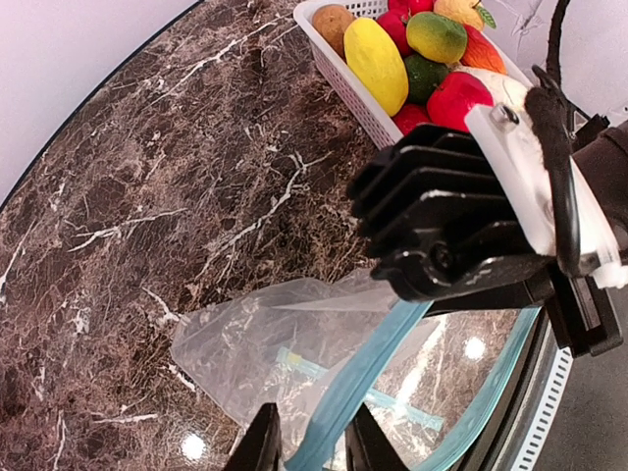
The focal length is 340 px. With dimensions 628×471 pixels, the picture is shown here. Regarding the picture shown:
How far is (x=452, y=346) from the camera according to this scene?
13.71 inches

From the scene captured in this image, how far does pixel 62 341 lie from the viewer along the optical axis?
0.318m

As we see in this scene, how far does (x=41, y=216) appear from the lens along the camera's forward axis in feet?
1.206

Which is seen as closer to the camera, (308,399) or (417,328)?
(308,399)

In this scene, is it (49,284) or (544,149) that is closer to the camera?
(544,149)

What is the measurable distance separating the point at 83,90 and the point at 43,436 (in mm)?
518

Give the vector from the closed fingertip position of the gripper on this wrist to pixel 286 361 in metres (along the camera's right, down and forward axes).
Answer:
(-0.023, 0.074, 0.236)

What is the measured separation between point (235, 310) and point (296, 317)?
0.214ft

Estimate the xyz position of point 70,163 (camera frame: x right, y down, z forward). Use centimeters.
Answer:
(-34.1, -10.6, 39.7)

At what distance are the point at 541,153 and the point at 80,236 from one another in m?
0.454

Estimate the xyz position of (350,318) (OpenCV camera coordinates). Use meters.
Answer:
(0.048, 0.087, 0.350)

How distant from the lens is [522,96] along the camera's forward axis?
332 mm

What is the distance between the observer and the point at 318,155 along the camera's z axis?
420mm

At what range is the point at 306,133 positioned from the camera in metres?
0.430

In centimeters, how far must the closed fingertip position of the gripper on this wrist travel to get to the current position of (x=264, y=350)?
25.2

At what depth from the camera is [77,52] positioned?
39.0 cm

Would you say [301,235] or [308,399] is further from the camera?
[301,235]

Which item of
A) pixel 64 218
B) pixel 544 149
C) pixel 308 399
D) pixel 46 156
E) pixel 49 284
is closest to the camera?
pixel 544 149

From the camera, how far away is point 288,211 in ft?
1.285

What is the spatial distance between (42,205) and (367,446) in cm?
50.1

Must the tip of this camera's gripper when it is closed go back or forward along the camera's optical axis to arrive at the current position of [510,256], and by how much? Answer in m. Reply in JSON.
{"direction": "back", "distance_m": 0.036}

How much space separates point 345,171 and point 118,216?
0.292 meters

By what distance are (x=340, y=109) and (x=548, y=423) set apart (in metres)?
0.520

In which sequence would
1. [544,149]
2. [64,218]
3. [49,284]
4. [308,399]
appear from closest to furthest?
[544,149]
[308,399]
[49,284]
[64,218]

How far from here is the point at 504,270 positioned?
0.202 ft

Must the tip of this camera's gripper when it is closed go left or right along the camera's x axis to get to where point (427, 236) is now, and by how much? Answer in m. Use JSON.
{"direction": "right", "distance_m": 0.020}

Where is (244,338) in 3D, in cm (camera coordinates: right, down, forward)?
(-6.4, 10.5, 33.7)
